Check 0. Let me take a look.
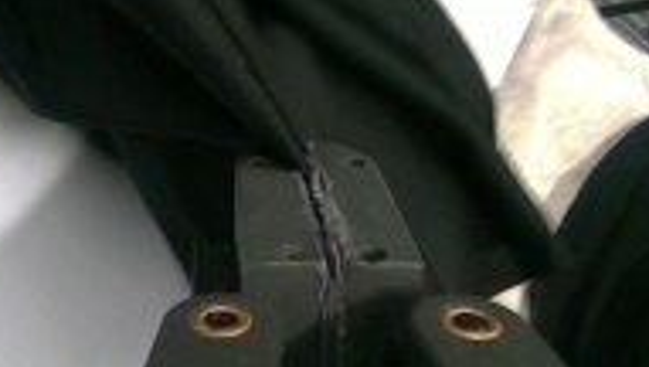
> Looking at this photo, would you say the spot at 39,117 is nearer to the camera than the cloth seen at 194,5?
no
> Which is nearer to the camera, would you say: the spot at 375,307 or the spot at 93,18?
The spot at 375,307.
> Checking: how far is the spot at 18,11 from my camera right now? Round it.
It's about 12 centimeters away.
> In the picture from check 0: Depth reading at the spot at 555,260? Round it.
It's 19 centimeters away.
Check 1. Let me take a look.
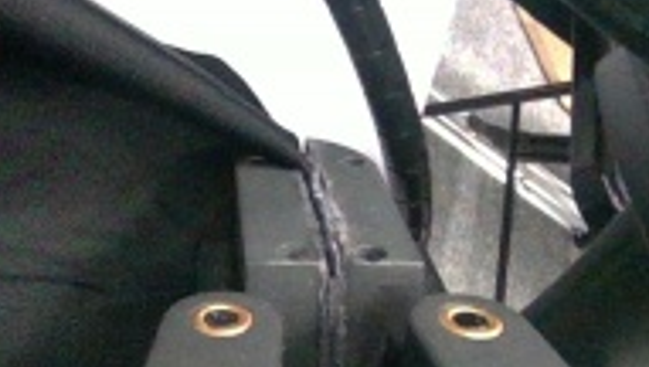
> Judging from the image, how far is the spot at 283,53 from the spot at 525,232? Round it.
Straight line: 119 centimeters.
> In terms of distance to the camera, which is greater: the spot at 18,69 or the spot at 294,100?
The spot at 294,100 lies farther out.
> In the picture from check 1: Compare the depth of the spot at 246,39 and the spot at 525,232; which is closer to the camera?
The spot at 246,39, it seems.
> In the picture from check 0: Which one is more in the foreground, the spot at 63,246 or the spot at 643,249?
The spot at 63,246 is closer to the camera.
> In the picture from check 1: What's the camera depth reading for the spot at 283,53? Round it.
It's roughly 20 centimeters from the lens.
